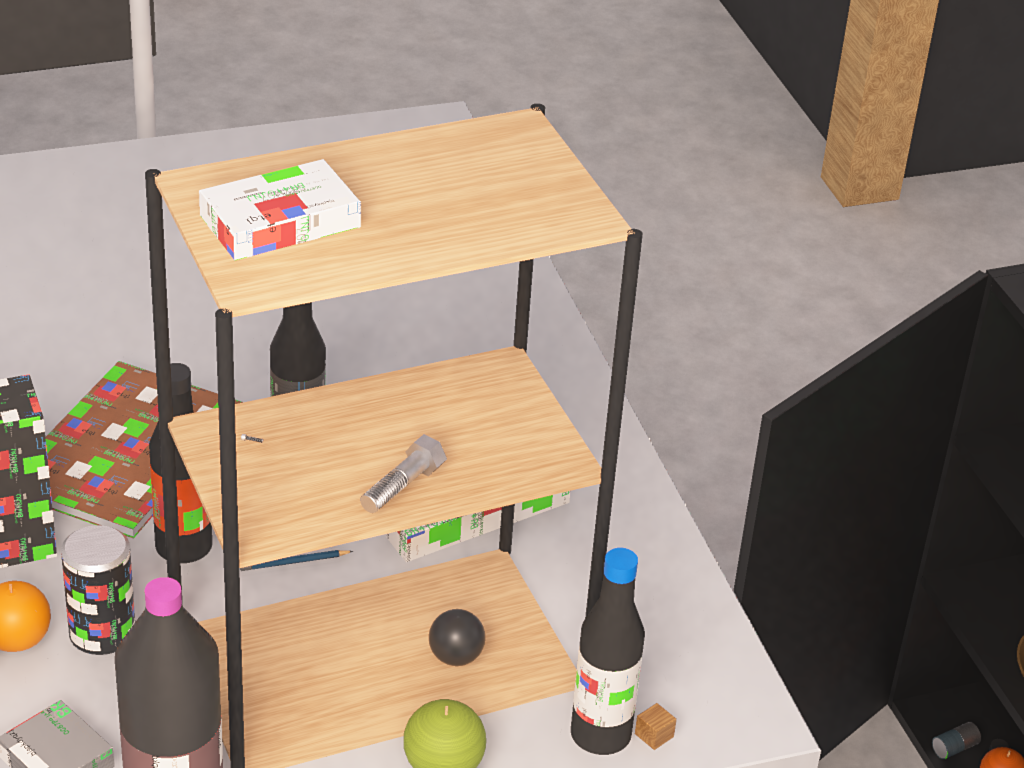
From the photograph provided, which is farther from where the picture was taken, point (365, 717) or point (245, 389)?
point (245, 389)

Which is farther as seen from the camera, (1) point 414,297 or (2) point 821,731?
(2) point 821,731

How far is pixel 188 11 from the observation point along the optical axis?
15.263 feet

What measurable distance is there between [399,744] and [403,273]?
55.1 centimetres

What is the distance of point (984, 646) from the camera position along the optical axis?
293.6 cm

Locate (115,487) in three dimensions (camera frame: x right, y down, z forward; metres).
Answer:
(-0.425, 0.111, 2.380)

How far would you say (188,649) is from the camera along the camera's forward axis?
185.9 cm

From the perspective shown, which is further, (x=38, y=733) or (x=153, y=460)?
(x=153, y=460)

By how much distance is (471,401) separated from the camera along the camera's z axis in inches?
83.06

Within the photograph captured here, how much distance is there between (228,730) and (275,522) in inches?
10.88

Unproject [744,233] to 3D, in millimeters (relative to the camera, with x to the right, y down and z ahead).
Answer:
(432, -280, 4129)

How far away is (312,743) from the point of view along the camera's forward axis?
2124 mm

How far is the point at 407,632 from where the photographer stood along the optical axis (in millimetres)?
2247

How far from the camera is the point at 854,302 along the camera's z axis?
13.053ft

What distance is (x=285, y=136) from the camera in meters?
2.96

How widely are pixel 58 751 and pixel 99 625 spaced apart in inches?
5.93

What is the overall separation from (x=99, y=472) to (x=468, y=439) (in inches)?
20.66
